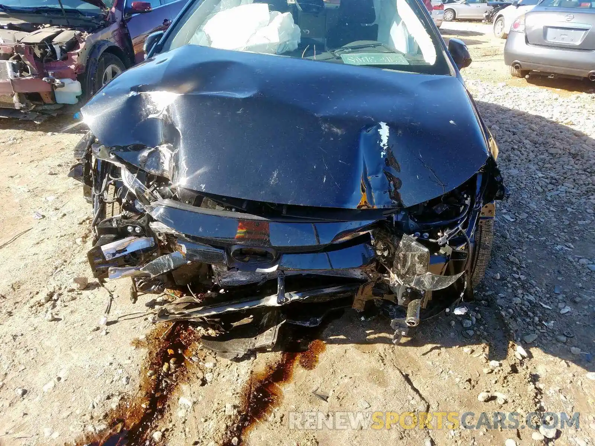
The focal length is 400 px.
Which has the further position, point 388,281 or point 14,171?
point 14,171

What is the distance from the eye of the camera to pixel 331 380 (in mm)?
2285

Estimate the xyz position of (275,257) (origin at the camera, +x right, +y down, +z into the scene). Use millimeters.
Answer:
(-108, 168, 1945)

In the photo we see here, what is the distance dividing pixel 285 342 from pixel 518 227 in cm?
241

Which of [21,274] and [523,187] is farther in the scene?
[523,187]

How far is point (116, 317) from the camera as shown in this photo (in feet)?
8.46

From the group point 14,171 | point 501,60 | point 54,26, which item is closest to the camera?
point 14,171

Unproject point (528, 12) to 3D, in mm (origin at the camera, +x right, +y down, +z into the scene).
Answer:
(3537, -3235, 6188)

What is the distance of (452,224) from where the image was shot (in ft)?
6.61

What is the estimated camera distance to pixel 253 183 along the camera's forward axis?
6.16 feet

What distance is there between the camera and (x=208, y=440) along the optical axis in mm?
1971

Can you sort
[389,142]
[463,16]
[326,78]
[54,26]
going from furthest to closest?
1. [463,16]
2. [54,26]
3. [326,78]
4. [389,142]

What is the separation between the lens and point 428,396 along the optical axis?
2223 mm

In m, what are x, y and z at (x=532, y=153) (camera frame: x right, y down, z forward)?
(2.77, -0.82, 4.75)

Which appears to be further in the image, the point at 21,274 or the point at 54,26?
the point at 54,26

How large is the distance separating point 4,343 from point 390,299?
2280 mm

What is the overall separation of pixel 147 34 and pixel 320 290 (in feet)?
18.2

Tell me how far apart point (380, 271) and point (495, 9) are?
15581 mm

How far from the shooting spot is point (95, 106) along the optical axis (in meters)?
2.24

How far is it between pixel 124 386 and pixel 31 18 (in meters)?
5.40

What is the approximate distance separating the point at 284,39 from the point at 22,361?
8.85ft

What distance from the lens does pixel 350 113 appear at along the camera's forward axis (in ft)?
7.04

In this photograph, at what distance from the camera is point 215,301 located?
2262mm
